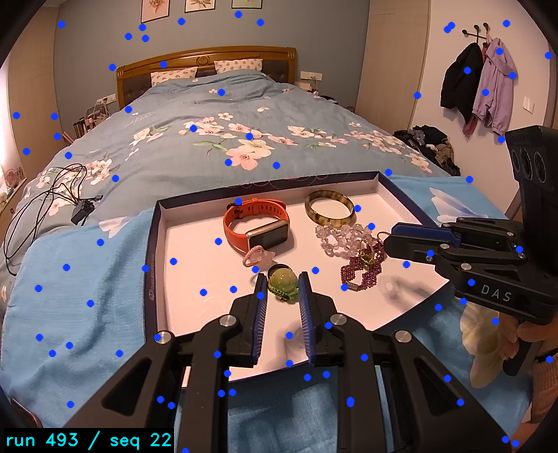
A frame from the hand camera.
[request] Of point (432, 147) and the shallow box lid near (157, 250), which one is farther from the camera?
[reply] Point (432, 147)
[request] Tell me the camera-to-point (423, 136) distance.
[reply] Around 1282 mm
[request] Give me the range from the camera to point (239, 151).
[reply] Around 469 mm
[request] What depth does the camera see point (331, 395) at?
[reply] Around 111 mm
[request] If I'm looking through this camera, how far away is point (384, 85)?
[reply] Around 1711 mm
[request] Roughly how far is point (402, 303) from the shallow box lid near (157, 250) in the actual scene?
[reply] Around 233 mm
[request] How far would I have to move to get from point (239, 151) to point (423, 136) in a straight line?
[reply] Around 1532 mm
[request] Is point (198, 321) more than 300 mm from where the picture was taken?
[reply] Nope
